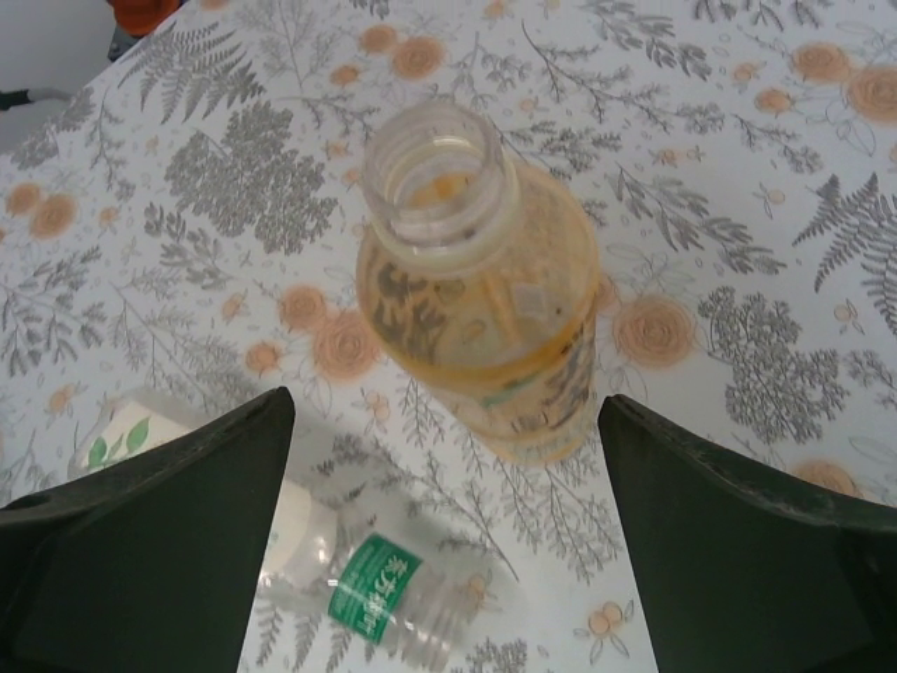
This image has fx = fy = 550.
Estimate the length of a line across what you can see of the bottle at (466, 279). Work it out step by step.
Physical size ≈ 6.1 cm
Opposite edges: (356, 274), (599, 287)
Apparent size = sqrt((599 - 356)^2 + (287 - 274)^2) = 243 px
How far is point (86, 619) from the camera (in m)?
0.068
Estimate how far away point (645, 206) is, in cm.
31.8
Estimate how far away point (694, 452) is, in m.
0.101
